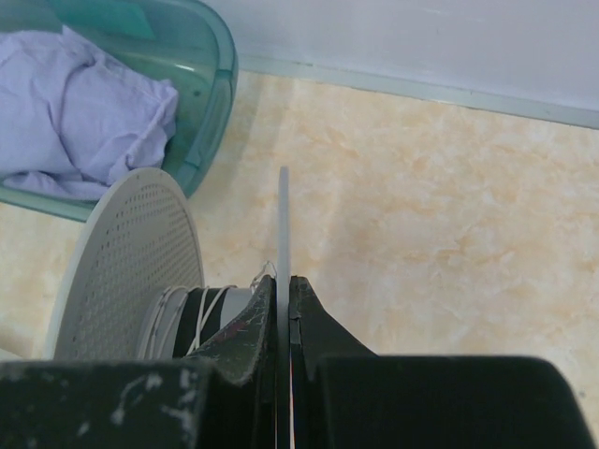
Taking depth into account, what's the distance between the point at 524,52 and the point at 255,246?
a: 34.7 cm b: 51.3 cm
a
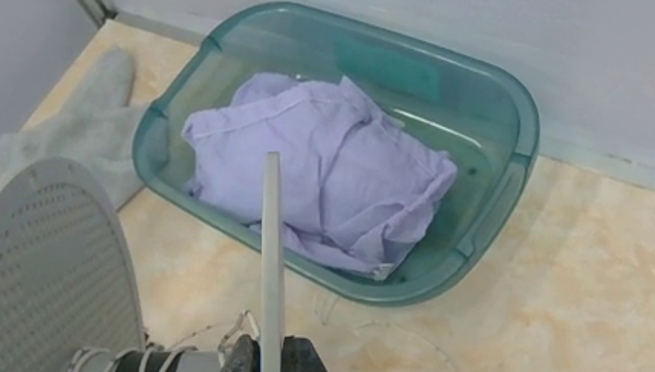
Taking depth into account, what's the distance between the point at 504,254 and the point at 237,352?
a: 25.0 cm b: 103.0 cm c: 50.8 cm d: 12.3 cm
c
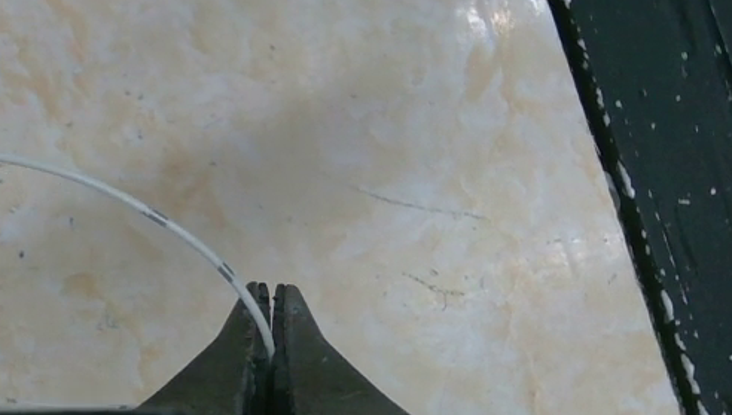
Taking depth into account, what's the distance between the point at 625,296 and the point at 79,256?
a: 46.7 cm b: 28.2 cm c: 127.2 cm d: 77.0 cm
b
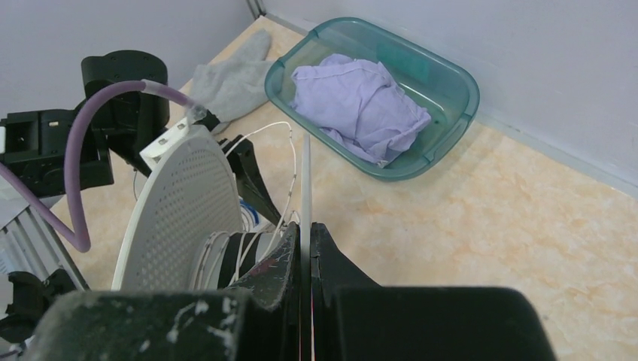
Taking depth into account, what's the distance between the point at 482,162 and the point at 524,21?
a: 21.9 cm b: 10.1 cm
a
